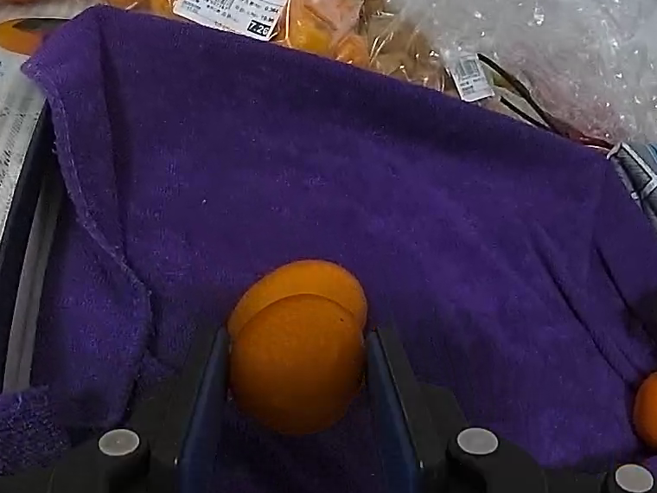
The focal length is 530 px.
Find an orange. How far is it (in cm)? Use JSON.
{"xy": [296, 356], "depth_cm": 11.5}
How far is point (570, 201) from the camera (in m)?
0.29
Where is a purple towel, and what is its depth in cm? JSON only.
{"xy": [215, 157], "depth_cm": 21.7}
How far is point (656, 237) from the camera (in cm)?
27.3
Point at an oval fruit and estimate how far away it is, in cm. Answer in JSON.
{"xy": [311, 275], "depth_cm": 15.0}
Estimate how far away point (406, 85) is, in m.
0.26
